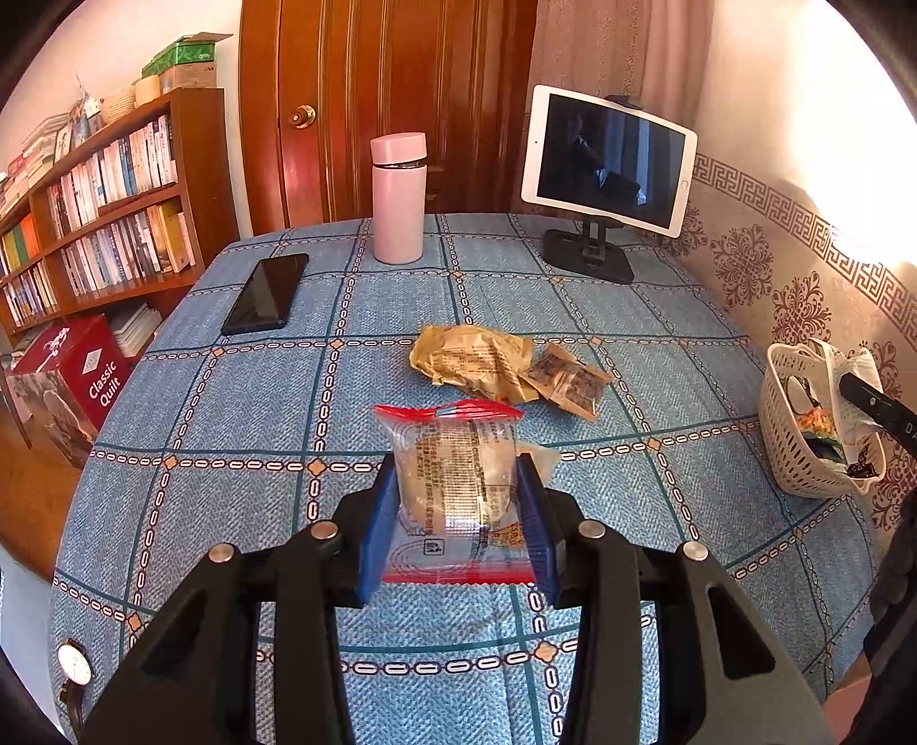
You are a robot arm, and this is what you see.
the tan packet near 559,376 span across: 5.8 centimeters
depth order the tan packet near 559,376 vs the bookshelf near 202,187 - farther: the bookshelf
